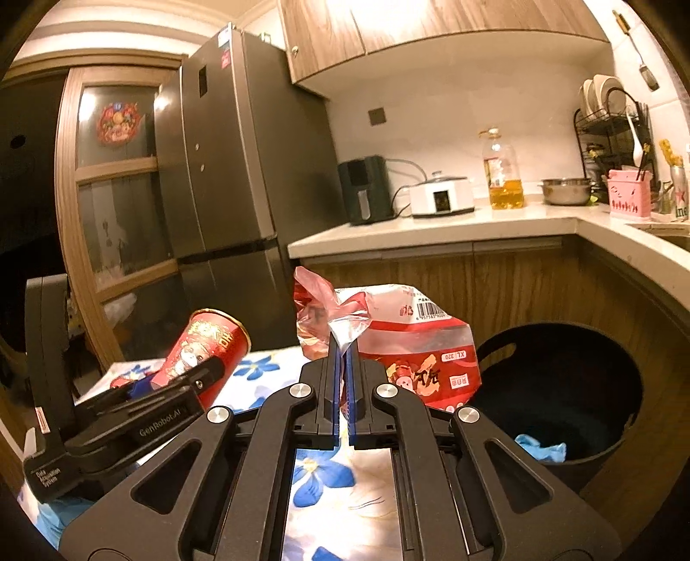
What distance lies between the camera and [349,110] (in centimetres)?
122.8

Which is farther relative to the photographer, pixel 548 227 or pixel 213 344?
pixel 548 227

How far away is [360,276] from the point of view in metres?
0.887

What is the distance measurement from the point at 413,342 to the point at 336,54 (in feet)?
3.907

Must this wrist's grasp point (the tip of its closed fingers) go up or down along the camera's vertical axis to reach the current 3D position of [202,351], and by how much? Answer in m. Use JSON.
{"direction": "down", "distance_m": 0.023}

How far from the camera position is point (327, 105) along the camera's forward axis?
1.264 m

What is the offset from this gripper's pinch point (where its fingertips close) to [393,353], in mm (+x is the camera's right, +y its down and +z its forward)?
(27, 7, 10)

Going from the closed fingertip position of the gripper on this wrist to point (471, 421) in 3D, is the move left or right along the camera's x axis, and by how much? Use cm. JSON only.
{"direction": "right", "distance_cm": 3.6}

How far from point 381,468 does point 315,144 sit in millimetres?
1269

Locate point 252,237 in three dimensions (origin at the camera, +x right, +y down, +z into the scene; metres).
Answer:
(-0.309, -0.128, 0.871)

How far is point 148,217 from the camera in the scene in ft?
3.763

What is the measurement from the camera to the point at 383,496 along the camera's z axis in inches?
7.32

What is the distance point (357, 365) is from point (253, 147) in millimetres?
913

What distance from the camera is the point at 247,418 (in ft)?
0.227

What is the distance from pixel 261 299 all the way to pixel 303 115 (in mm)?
855

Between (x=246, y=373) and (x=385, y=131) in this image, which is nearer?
(x=246, y=373)

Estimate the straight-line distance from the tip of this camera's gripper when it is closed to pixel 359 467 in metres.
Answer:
0.198

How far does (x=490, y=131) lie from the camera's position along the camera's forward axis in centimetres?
81.4

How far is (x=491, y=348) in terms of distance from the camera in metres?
0.284

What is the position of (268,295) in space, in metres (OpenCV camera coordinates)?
(-0.264, 0.074, 0.925)

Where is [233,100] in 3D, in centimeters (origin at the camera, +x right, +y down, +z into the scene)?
(-38.8, -61.9, 72.6)

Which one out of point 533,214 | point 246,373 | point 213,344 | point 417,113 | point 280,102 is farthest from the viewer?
point 417,113

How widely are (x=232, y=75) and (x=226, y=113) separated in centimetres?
15.7

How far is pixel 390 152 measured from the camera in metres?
1.213

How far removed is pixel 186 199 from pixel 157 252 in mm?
459

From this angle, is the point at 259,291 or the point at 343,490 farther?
the point at 259,291

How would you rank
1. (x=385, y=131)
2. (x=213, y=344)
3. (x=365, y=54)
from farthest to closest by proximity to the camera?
(x=385, y=131) > (x=365, y=54) > (x=213, y=344)
